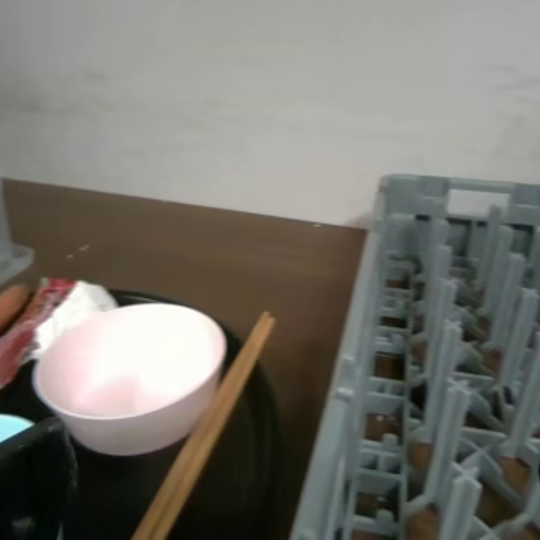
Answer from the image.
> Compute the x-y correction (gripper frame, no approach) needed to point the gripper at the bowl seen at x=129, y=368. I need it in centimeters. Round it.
The gripper should go 13 cm to the left and 15 cm down.
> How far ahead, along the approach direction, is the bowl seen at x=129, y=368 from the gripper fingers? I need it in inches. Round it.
9 in or so.
